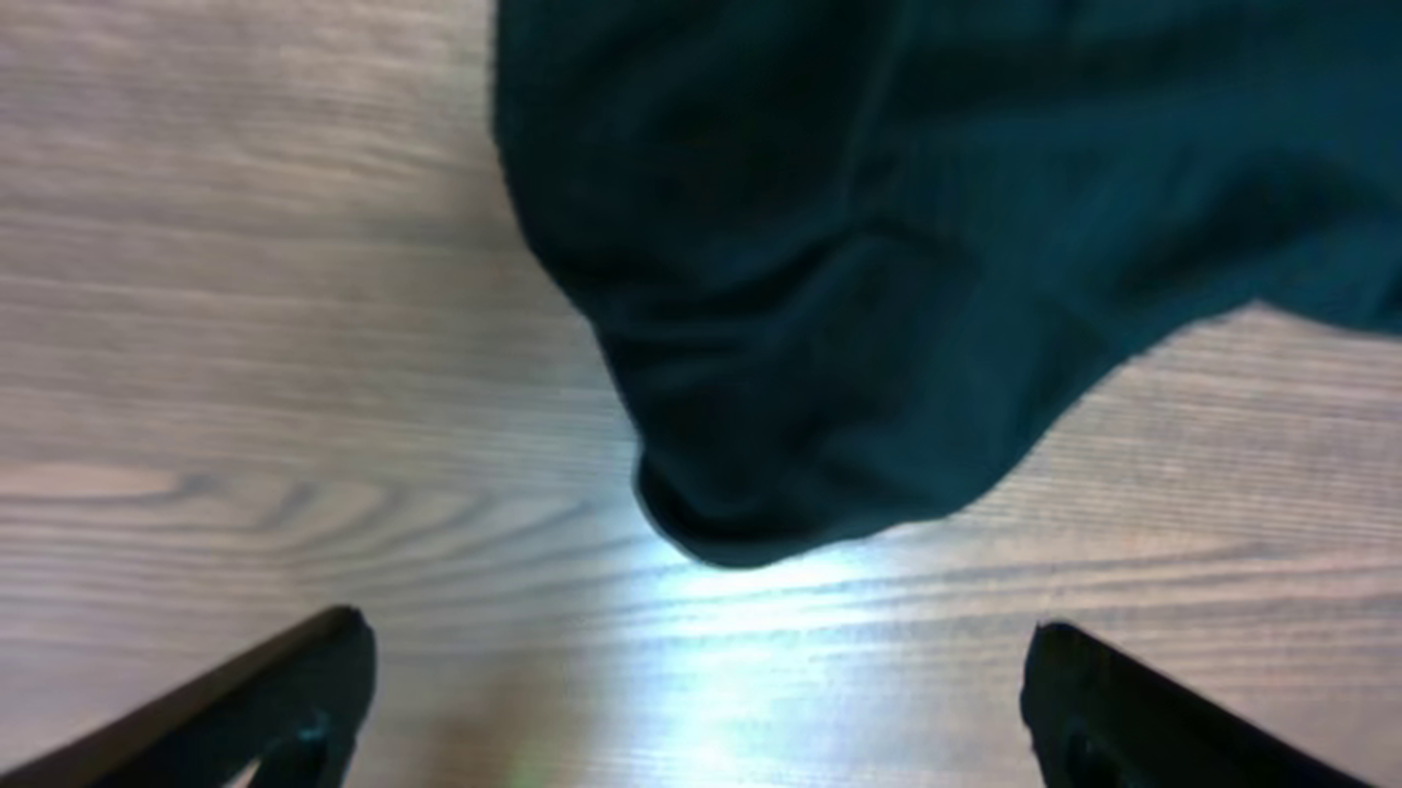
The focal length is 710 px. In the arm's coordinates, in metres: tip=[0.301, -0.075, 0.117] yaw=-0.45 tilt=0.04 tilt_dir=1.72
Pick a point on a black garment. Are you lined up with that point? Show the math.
Black garment: at (883, 206)
Where the gripper would land: (709, 340)
Gap right in the picture ≈ 0.046 m
Gap up in the picture ≈ 0.038 m
Picture right, in the arm's axes = (cos(yaw), sin(yaw)) = (cos(-0.45), sin(-0.45)) = (0.900, -0.435)
Picture up, in the arm's axes = (-sin(yaw), cos(yaw)) = (0.435, 0.900)
Move = gap right × picture right + gap up × picture up = 0.046 × (0.900, -0.435) + 0.038 × (0.435, 0.900) = (0.058, 0.014) m
Target = tip + move = (0.301, -0.075) + (0.058, 0.014) = (0.359, -0.061) m
Distance to move = √(0.058² + 0.014²) = 0.060 m
Lined up (within 0.02 m)? 0.060 ≥ 0.02, so no
